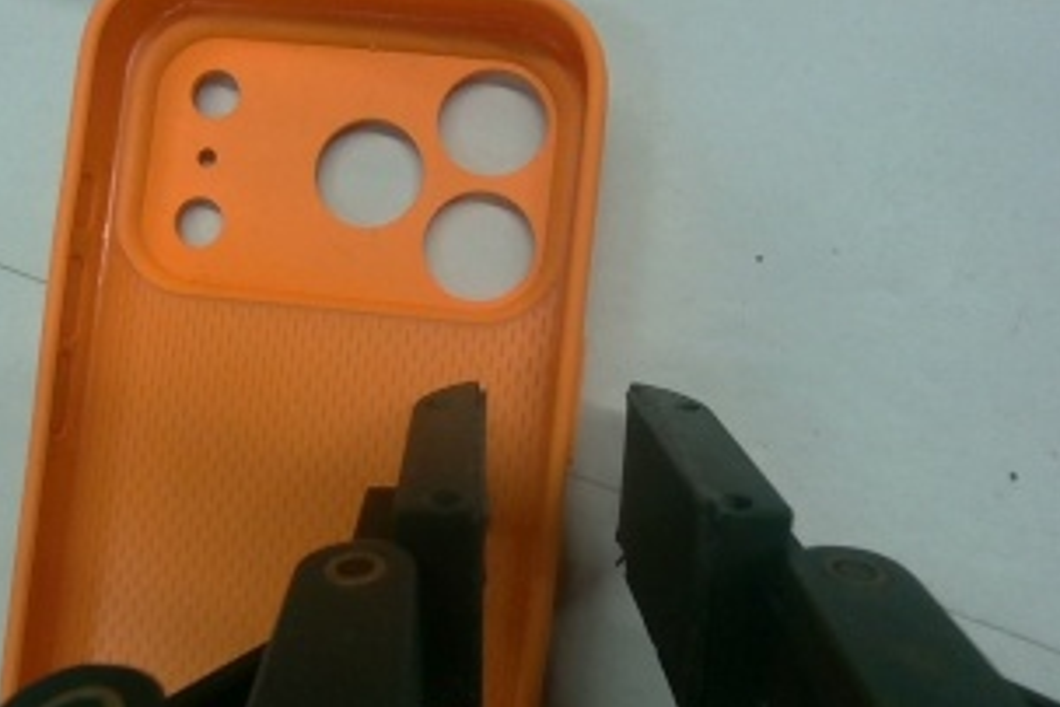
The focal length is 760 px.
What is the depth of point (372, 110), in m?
0.118
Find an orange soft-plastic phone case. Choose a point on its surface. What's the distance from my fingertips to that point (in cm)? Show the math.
Where the fingertips would meet: pixel (544, 456), depth ≈ 11.2 cm
Orange soft-plastic phone case: pixel (246, 351), depth ≈ 11.8 cm
Forward = object depth − fingertip depth = 11.8 − 11.2 = 0.6 cm
Right of the fingertips ≈ -4.6 cm
Down from the fingertips ≈ -1.6 cm
Distance = √(forward² + right² + down²) = √(0.6² + (-4.6)² + (-1.6)²) = 4.9 cm
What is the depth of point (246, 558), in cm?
11.7
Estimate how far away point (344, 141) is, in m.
0.120
